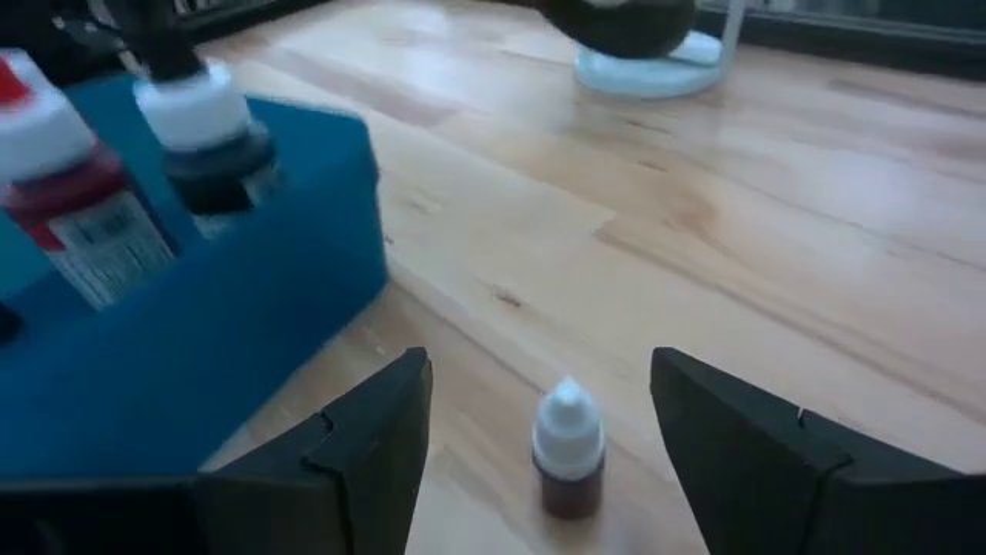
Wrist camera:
Does the small brown bottle at (570, 438) measure less than 3 centimeters from side to side? Reply YES or NO.
Answer:
YES
Camera distance of the small brown bottle at (570, 438), in centimetres? Roughly is fine. Leave out the unit.
Answer:
12
How much is the distance from the small brown bottle at (570, 438) to the red-capped bottle at (70, 199), in centimetres? Roughly is fine. Leave out the unit.
Answer:
16
